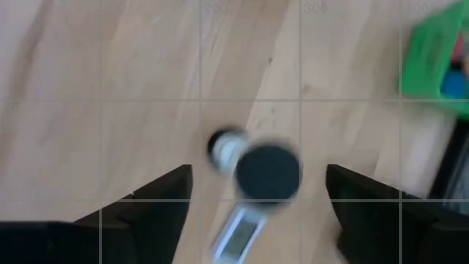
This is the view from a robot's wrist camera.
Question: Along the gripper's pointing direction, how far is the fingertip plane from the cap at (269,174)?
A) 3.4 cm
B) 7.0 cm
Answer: A

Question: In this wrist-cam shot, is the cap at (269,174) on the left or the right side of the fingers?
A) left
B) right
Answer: B

